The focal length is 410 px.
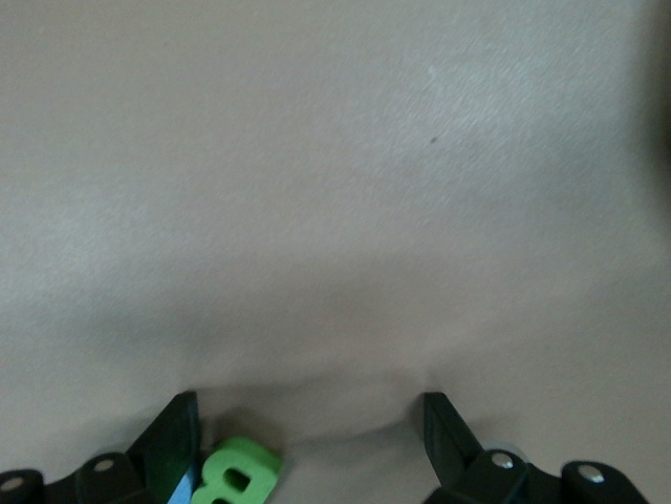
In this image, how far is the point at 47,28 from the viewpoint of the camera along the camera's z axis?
0.445 feet

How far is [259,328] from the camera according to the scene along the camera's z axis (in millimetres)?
143

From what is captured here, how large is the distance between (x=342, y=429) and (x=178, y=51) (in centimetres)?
14.2

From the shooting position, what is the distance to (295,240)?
139mm

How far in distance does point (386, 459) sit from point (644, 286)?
10.8 cm

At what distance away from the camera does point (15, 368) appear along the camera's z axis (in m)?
0.147

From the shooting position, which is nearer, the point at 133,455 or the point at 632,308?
the point at 133,455

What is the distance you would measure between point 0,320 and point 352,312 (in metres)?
0.128

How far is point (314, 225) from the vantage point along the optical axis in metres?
0.139

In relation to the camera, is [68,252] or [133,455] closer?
[133,455]

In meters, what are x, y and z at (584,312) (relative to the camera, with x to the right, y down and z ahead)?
(0.085, 0.020, 0.138)

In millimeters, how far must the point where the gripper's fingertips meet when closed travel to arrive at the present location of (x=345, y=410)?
24

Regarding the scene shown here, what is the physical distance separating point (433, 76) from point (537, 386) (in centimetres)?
11.2

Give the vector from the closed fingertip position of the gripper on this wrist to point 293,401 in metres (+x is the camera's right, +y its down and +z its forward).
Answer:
(-0.005, -0.007, -0.019)

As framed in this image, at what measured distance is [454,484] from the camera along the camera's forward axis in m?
0.090

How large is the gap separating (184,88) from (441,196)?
0.094m

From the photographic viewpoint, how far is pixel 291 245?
14.0 cm

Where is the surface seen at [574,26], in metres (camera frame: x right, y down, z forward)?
(0.076, -0.073, 0.130)

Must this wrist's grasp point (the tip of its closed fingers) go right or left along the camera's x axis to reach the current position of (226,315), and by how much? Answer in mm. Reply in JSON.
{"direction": "left", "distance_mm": 28}

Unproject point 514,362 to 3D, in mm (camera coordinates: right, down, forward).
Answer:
(61, 38, 141)

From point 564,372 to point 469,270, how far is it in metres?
0.049

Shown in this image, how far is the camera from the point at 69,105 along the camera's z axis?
0.452 feet

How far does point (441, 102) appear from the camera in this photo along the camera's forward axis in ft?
0.438

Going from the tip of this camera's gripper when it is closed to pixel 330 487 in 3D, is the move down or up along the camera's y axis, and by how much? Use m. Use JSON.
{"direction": "down", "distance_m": 0.026}
